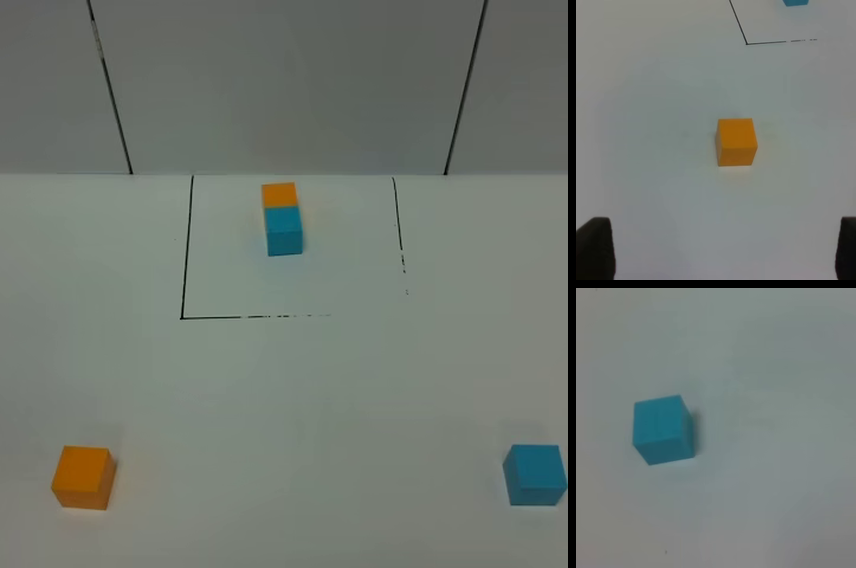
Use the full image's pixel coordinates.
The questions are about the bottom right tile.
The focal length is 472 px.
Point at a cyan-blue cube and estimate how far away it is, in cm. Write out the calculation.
Position in the image: (663, 428)
Edge pixels: (658, 398), (669, 461)
Span in the image = √((669 - 658)² + (461 - 398)²) = 64 px
Real span ≈ 5.6 cm
Depth = focal length · real span / span in the image = 472 · 5.6 / 64 = 41.3 cm
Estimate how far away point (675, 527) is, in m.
0.38
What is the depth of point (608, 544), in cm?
38.1
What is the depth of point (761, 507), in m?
0.38
